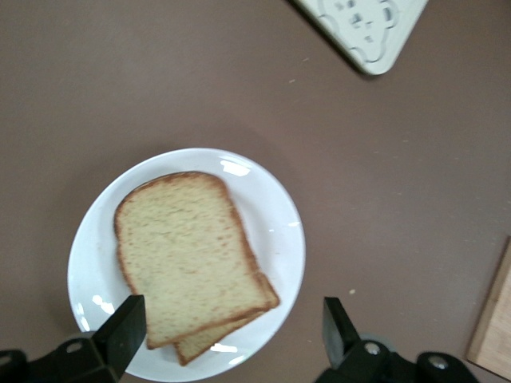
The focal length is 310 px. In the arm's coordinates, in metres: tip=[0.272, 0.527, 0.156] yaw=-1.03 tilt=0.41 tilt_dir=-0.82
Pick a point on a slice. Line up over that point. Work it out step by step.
Slice: at (185, 255)
Spot straight below the gripper: (188, 254)
Gap right in the picture ≈ -0.003 m
Gap up in the picture ≈ -0.001 m
Picture right, in the arm's axes = (cos(yaw), sin(yaw)) = (cos(-1.03), sin(-1.03)) = (0.515, -0.857)
Picture up, in the arm's axes = (-sin(yaw), cos(yaw)) = (0.857, 0.515)
Move = gap right · picture right + gap up · picture up = -0.003 · (0.515, -0.857) + (-0.001) · (0.857, 0.515) = (-0.002, 0.002) m
Target = tip + move = (0.272, 0.527) + (-0.002, 0.002) = (0.270, 0.529) m
Distance to move = √((-0.002)² + 0.002²) = 0.003 m
Already lined up (within 0.02 m)? 0.003 < 0.02, so yes
